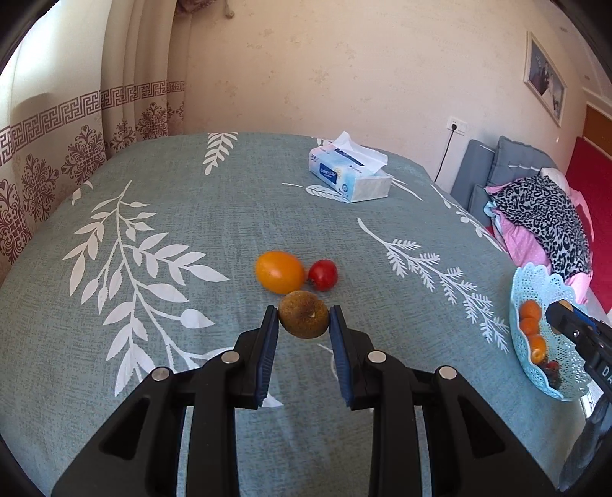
> Which is wider in real life, the tissue box at (330, 164) or the tomato at (279, 271)?
tissue box
> Toward the tissue box at (330, 164): does the tomato at (279, 271) go closer to the camera or farther from the camera?
farther
> For reaching the tissue box at (330, 164), does the tomato at (279, 271) go up or down in the picture?
up
